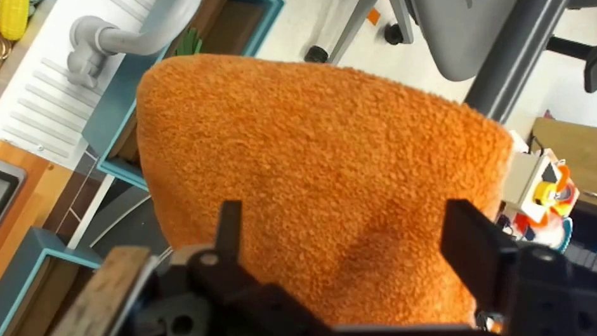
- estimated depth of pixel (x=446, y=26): 1093 millimeters
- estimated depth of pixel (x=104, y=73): 560 millimeters
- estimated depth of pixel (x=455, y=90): 1957 millimeters
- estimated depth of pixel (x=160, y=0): 545 millimeters
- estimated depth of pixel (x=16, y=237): 558 millimeters
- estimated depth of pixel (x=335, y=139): 205 millimeters
